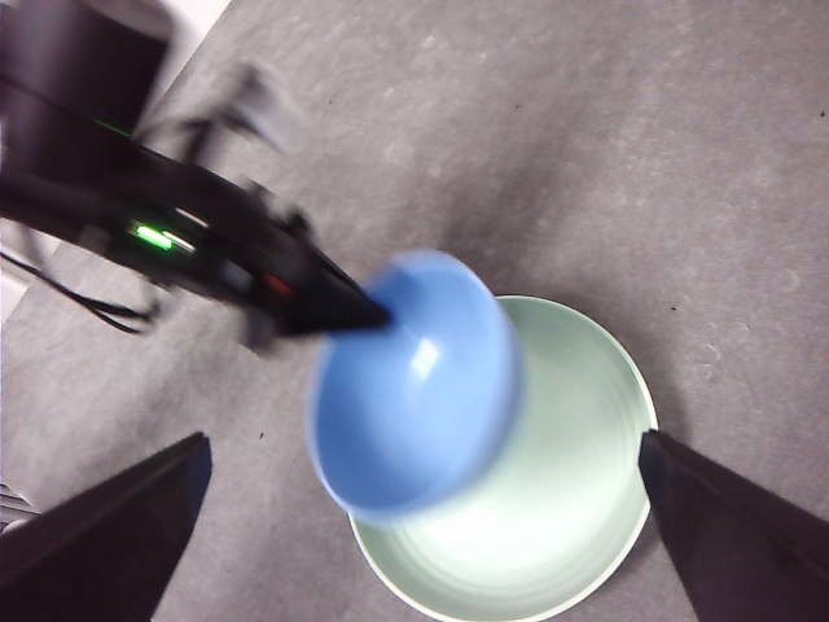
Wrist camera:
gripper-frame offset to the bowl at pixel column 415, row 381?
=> 0.6 centimetres to the left, 9.1 centimetres down and 19.9 centimetres forward.
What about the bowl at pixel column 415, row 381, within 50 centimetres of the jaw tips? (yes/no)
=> Yes.
